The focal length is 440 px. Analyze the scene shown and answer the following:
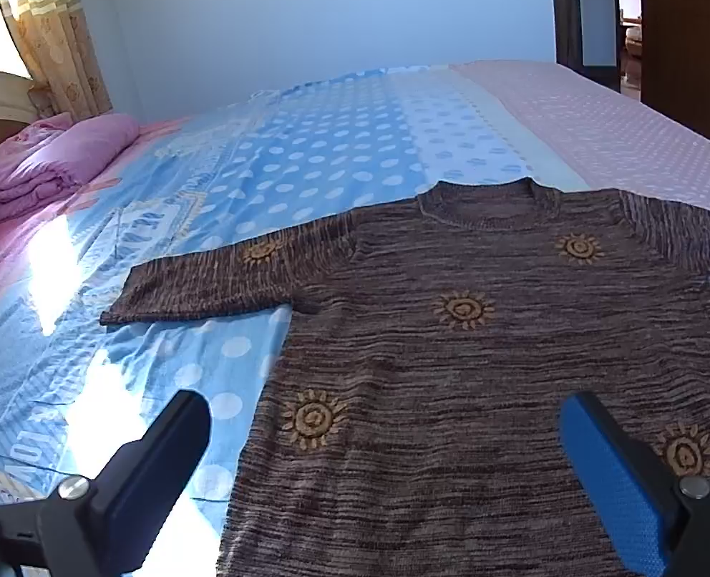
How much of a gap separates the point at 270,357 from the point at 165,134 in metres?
1.201

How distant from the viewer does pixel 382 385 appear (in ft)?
1.075

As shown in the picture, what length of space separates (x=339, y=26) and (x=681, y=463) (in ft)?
7.824

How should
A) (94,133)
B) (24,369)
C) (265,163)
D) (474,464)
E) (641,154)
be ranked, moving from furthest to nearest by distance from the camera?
1. (94,133)
2. (265,163)
3. (641,154)
4. (24,369)
5. (474,464)

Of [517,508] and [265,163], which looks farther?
[265,163]

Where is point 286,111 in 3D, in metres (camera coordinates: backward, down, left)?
(-1.145, -0.493, 0.196)

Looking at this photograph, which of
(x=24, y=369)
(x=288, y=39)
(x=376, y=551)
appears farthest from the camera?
(x=288, y=39)

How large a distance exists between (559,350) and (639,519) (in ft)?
0.915

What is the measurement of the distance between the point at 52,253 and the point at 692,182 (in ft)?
3.494

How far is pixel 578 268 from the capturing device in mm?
390

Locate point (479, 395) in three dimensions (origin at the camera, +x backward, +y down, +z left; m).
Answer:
(-0.303, 0.079, -0.090)

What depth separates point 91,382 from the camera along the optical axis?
379 mm

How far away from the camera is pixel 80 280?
0.562 metres

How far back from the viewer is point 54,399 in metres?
0.364

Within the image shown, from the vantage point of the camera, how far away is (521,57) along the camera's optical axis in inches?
82.78

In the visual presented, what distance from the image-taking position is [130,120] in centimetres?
135.4

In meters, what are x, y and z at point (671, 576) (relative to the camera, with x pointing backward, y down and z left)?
(-0.041, 0.044, -0.046)

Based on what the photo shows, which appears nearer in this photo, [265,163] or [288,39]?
[265,163]

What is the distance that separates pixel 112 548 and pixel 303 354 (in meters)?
0.313

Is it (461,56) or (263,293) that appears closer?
(263,293)

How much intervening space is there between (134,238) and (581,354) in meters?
0.638

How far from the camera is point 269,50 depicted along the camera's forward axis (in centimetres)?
209.6

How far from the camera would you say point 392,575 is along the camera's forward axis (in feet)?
0.726
